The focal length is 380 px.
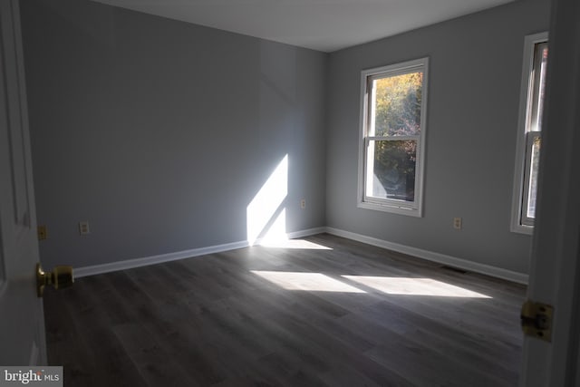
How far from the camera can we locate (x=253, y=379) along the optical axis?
1941mm

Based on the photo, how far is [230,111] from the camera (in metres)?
4.21

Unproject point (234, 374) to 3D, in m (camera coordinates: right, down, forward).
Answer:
(-0.29, 0.95, 1.98)

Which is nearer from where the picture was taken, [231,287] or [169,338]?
[169,338]

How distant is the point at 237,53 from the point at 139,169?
1685 mm

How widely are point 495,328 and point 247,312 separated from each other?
5.54 ft

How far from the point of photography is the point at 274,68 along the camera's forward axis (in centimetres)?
452

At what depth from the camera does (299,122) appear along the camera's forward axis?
16.0 feet

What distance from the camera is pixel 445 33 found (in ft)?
12.2

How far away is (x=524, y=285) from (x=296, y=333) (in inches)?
86.9

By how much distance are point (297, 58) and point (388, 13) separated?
147 centimetres

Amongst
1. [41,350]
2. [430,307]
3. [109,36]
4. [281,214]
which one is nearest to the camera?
[41,350]

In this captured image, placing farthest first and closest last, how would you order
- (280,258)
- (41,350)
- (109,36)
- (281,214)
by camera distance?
(281,214) > (280,258) > (109,36) > (41,350)

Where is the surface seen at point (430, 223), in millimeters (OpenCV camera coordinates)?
(1509, 322, 4051)

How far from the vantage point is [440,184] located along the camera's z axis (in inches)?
155

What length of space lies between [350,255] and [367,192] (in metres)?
0.96

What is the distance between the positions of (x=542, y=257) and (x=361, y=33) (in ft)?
13.4

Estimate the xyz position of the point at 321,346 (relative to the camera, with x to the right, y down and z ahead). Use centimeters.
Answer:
(19, 92, 226)

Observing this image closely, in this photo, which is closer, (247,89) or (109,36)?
(109,36)

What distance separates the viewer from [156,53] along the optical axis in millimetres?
3666

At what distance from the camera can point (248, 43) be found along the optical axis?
427 centimetres

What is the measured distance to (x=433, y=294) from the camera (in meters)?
3.09

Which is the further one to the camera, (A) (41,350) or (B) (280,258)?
(B) (280,258)
